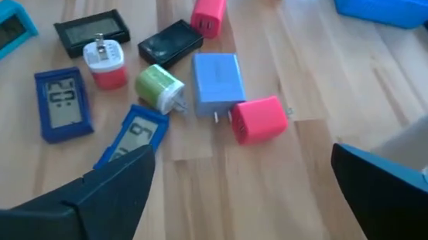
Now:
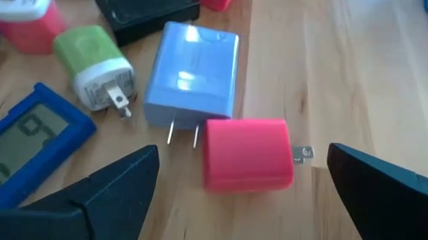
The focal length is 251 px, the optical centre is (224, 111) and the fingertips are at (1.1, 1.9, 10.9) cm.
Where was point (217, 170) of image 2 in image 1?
[250, 128]
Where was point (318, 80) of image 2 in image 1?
[284, 71]
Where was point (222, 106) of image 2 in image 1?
[240, 95]
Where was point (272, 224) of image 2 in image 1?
[280, 155]
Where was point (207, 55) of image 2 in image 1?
[222, 69]
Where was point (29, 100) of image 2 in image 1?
[130, 115]
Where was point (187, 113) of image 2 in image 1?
[221, 104]
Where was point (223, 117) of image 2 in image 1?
[242, 101]
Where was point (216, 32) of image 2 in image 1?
[222, 54]
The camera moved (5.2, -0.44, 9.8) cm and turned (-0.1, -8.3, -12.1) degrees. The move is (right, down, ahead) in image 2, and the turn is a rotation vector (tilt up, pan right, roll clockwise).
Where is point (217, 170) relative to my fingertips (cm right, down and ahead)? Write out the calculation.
Same point in image 1: (250, 128)
Lens distortion: small
Without the rotation = (250, 128) rotated by (0.1, 8.3, 12.1) degrees = (283, 137)
Disparity in x = 283 - 217 = 66 px
Pixels from centre = 283 - 224 = 59 px
Depth = (focal length * move right - pixels from centre * move ahead) / disparity = (251 * 5.2 - 59 * 9.8) / 66 = (1305.2 - 578.2) / 66 = 727 / 66 = 11.0 cm
Right of the camera = (x - centre x) * depth / focal length = (217 - 224) * 11.0 / 251 = -0.3 cm
Down from the camera = (y - centre y) * depth / focal length = (170 - 111) * 11.0 / 251 = 2.6 cm
Offset = (right, down, depth) - fingertips = (-0.3, 2.6, 11.0) - (1.1, 1.9, 10.9) = (-1.4, 0.7, 0.1) cm
Between the fingers? yes
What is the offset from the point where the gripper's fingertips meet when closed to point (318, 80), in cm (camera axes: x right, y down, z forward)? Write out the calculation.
Same point in image 1: (284, 71)
Lens distortion: small, but there's too little parallax to triangulate reliably
Estimated depth ~ 18.3 cm
Right of the camera = (x - centre x) * depth / focal length = (318 - 224) * 18.3 / 251 = 6.9 cm
Down from the camera = (y - centre y) * depth / focal length = (80 - 111) * 18.3 / 251 = -2.3 cm
Offset = (right, down, depth) - fingertips = (6.9, -2.3, 18.3) - (1.1, 1.9, 10.9) = (5.8, -4.2, 7.4) cm
Between the fingers? no
